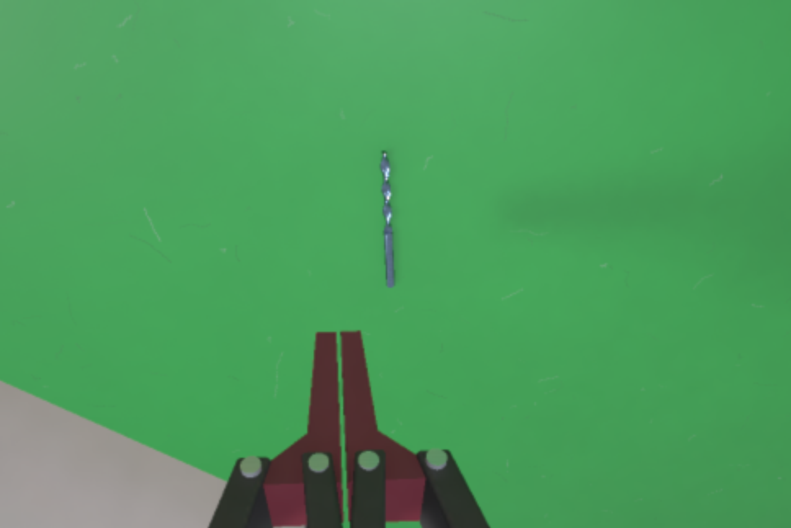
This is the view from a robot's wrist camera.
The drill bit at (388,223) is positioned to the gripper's right.
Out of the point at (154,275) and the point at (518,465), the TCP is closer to the point at (154,275).
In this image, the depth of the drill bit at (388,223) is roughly 8.7 inches.
